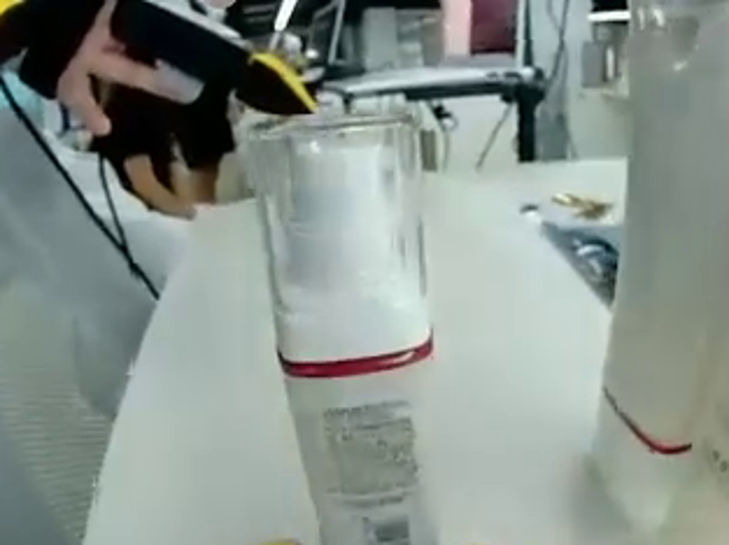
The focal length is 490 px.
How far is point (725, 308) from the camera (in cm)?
8.9
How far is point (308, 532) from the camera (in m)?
0.149
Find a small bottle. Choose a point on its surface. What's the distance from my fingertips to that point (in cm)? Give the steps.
Where the fingertips would meet: at (426, 523), depth ≈ 12.8 cm
Small bottle: at (343, 282), depth ≈ 8.7 cm
Ahead = object depth - fingertip depth = 8.7 - 12.8 = -4.1 cm
Right of the fingertips ≈ -1.9 cm
Down from the fingertips ≈ -6.2 cm
Straight-line distance = sqrt(ahead^2 + right^2 + down^2) = sqrt((-4.1)^2 + (-1.9)^2 + (-6.2)^2) = 7.7 cm
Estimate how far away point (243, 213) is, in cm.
51.5
